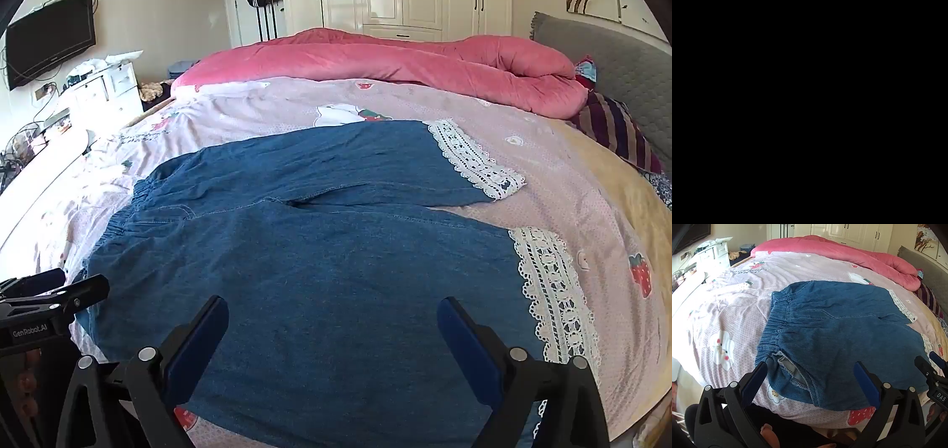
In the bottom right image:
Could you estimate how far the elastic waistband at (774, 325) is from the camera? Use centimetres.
17.2
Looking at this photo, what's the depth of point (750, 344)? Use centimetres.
16.5
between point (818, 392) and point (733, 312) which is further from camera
point (733, 312)
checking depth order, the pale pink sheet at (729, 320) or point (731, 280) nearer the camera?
pale pink sheet at (729, 320)
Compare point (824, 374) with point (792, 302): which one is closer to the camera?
point (824, 374)
